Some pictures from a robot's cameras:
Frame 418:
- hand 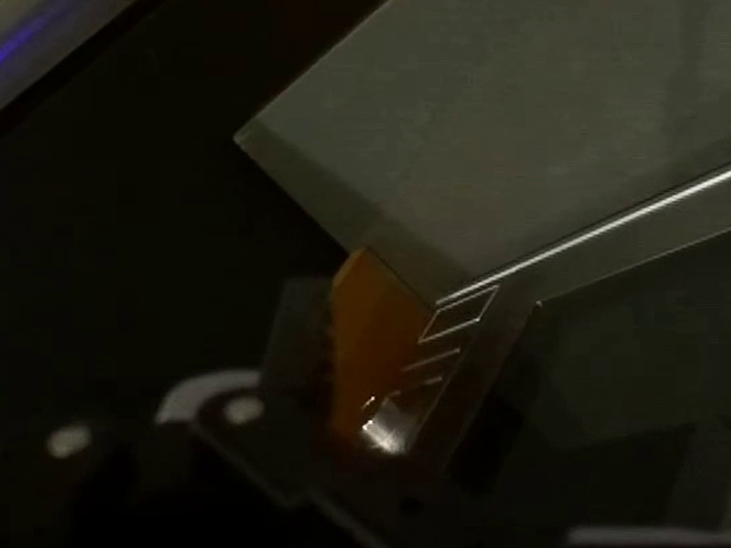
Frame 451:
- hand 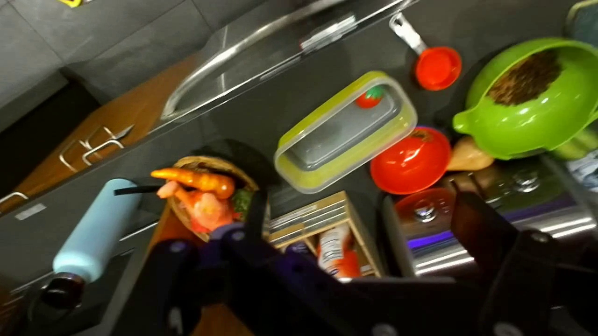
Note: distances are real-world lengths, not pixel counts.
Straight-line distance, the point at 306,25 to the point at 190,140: 292 mm.
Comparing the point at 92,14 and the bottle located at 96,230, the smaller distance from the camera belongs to the bottle located at 96,230.
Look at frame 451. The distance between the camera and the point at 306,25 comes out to 594 mm.
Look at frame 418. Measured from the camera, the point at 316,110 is 611 mm away.
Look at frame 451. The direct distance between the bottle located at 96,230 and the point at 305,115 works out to 414 mm.
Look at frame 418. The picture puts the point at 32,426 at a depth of 579 mm.
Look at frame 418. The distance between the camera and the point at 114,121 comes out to 649 mm.
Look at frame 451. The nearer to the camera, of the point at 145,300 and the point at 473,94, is the point at 145,300.
